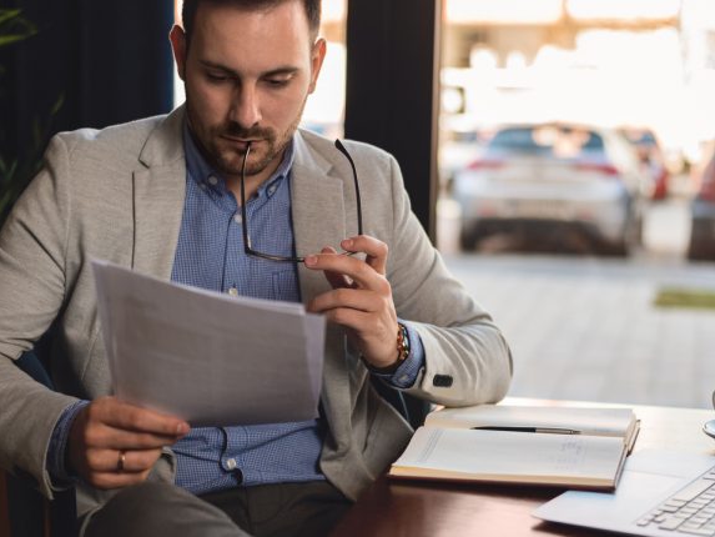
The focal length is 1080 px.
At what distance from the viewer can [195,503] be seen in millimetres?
1129

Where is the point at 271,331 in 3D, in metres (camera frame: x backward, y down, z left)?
(-1.04, 0.06, 0.08)

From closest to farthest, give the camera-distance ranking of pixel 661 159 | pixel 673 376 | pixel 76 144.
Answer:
pixel 76 144 < pixel 673 376 < pixel 661 159

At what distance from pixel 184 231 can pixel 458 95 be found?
3887 mm

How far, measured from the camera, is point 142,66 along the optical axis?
239cm

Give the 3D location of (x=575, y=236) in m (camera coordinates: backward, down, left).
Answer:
(-8.90, -0.26, -1.79)

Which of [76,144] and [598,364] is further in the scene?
[598,364]

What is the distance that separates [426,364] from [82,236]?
0.53m

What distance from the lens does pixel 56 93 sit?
243cm

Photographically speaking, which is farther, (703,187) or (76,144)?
(703,187)

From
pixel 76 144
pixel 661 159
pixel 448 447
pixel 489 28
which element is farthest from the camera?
pixel 661 159

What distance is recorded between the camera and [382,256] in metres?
1.45

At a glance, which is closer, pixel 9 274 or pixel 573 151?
pixel 9 274

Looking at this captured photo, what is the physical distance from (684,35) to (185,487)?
7175 millimetres

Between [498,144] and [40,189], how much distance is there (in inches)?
285

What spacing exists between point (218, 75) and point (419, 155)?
847 mm

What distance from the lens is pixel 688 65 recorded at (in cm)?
829

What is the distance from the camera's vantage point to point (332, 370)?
1.60 metres

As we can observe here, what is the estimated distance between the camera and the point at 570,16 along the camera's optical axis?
28.2 ft

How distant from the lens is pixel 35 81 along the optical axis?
2430mm

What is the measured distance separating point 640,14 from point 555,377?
4.01 metres

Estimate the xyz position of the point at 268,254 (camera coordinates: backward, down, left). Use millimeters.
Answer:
(-1650, -22, 135)

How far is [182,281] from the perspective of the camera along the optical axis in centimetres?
162
